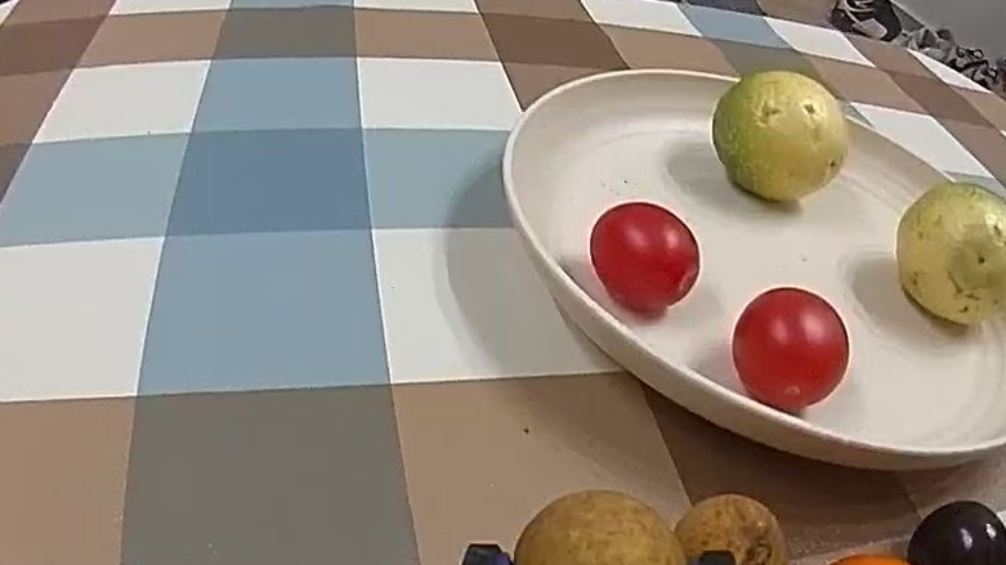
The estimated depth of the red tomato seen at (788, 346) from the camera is 21.8cm.
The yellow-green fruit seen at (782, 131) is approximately 5.4cm in width.
